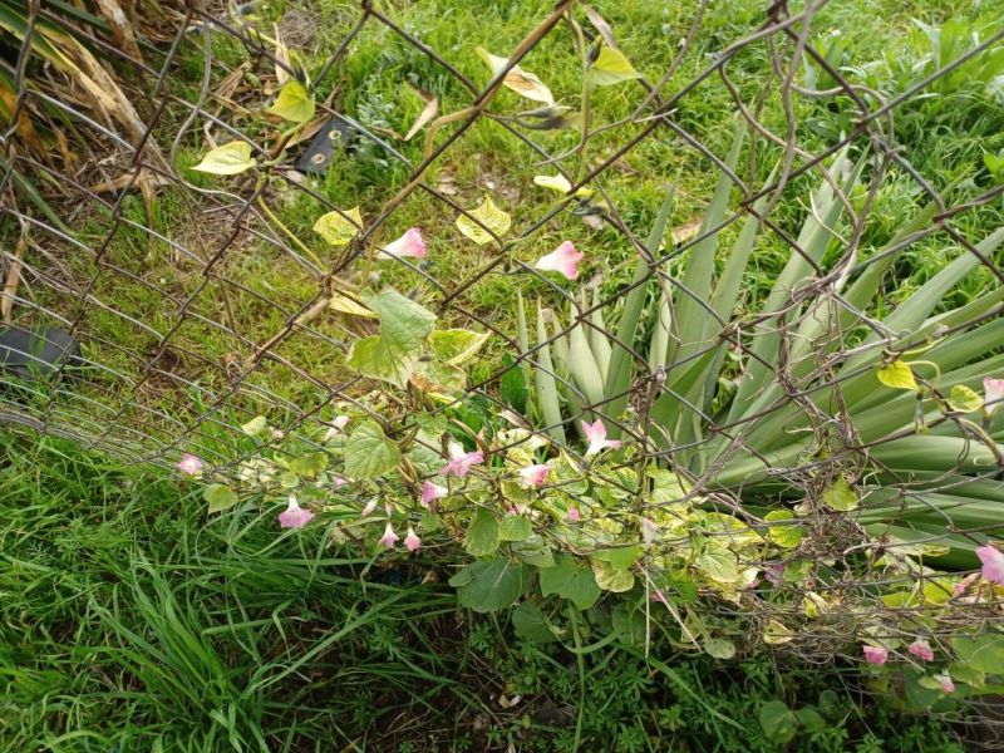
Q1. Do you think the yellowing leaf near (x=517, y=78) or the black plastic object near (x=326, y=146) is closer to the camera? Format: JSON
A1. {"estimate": "yellowing leaf"}

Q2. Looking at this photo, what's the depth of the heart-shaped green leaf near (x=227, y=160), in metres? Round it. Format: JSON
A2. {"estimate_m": 1.0}

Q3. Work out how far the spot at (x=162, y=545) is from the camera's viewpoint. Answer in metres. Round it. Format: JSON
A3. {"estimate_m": 1.8}

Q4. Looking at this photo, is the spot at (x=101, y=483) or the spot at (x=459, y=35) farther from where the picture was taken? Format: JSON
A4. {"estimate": "spot at (x=459, y=35)"}

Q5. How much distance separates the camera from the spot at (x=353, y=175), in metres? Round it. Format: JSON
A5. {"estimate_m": 2.4}

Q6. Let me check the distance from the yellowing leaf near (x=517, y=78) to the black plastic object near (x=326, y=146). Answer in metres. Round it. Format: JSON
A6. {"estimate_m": 1.6}

